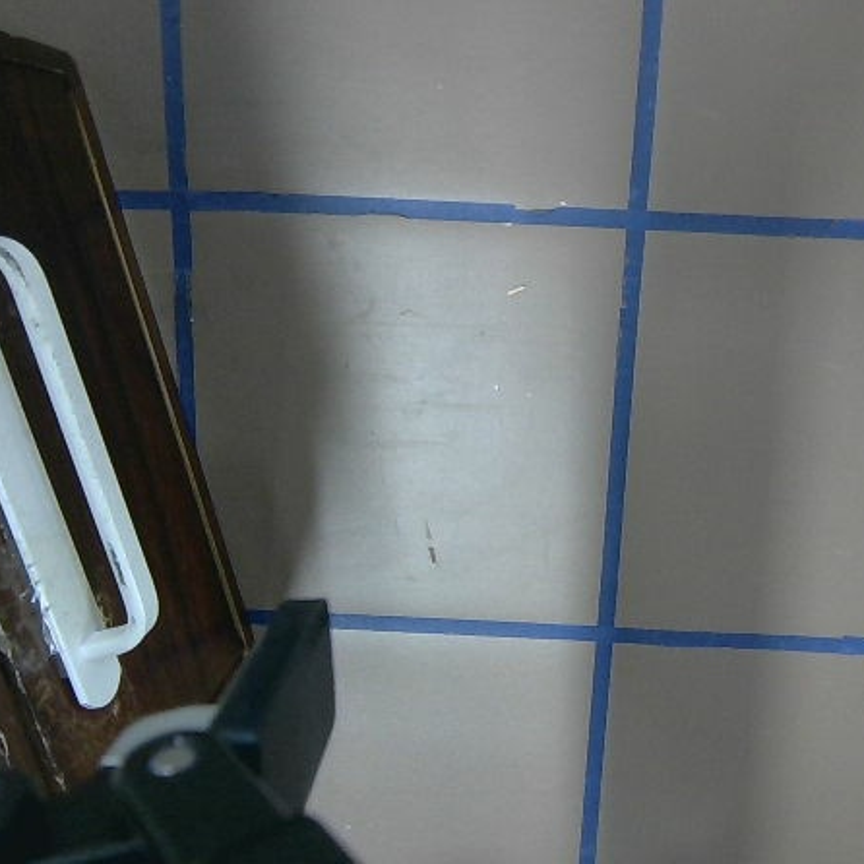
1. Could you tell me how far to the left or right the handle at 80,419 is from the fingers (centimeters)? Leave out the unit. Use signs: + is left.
+18.1
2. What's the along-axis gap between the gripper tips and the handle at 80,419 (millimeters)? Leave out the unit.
168
